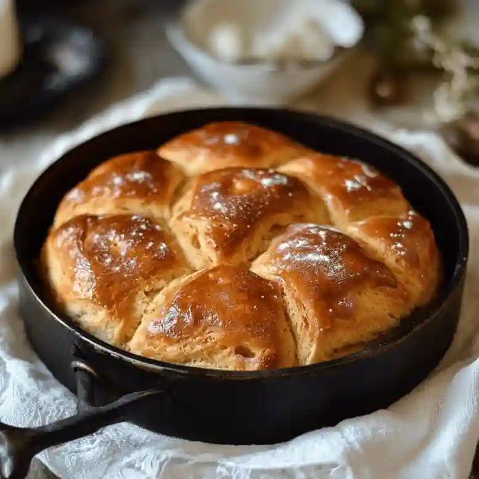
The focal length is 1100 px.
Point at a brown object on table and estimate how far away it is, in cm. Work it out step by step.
Pixel: (239, 254)
Edges: (45, 251), (436, 257)
Apparent span = √((436 - 45)² + (257 - 251)²) = 391 px
Real span ≈ 22.4 cm
Depth = focal length · real span / apparent span = 1100 · 22.4 / 391 = 63.0 cm
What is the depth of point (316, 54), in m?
0.898
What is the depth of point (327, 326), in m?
0.591
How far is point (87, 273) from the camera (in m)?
0.617
